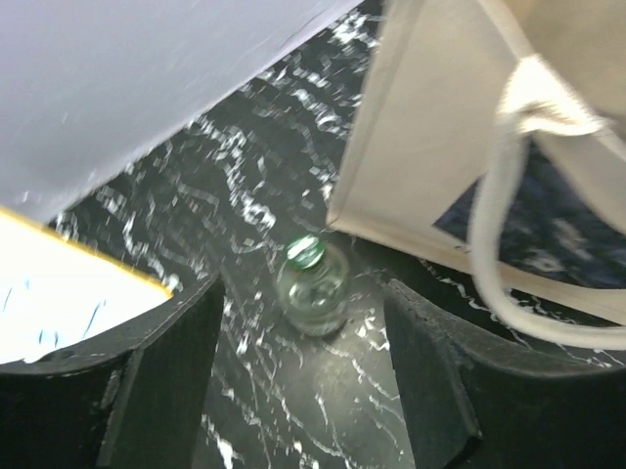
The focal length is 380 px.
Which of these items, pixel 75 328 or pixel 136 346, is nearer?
pixel 136 346

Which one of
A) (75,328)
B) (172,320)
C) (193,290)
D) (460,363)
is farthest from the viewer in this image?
(75,328)

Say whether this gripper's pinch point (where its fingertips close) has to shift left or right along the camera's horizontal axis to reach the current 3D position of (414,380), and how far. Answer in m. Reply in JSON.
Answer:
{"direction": "right", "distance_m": 0.032}

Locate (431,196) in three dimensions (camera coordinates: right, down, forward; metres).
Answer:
(0.105, -0.034, 0.320)

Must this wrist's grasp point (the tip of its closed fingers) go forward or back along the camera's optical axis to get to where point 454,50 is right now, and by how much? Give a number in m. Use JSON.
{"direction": "forward", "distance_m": 0.043}

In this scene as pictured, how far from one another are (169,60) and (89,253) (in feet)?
0.819

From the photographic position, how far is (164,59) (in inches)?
17.84

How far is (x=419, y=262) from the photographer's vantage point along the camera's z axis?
42.0 cm

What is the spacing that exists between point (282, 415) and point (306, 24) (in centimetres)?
52.3

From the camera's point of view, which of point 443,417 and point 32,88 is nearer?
point 443,417

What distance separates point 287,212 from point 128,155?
231 millimetres

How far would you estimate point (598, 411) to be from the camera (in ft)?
0.147

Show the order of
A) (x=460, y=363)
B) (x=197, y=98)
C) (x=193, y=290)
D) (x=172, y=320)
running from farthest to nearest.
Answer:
1. (x=197, y=98)
2. (x=193, y=290)
3. (x=172, y=320)
4. (x=460, y=363)

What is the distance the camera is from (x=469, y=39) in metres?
0.184

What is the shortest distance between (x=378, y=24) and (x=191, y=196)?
378 mm

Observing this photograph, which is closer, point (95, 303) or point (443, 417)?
point (443, 417)

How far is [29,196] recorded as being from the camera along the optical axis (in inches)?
18.19

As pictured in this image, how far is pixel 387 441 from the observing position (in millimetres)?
354

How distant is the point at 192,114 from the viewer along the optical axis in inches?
20.67

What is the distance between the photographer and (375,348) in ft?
1.273

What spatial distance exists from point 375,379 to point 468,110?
26.4 centimetres

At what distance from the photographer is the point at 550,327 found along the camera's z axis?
10.78 inches

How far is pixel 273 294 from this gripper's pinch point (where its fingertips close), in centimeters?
27.6

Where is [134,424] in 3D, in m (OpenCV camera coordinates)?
(-0.034, 0.037, 0.074)

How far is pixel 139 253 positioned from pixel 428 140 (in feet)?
1.151

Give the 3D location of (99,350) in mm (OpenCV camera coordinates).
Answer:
(-42, 23, 77)

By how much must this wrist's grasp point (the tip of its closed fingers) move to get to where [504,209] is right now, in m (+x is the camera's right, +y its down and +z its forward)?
(0.106, -0.033, 0.051)
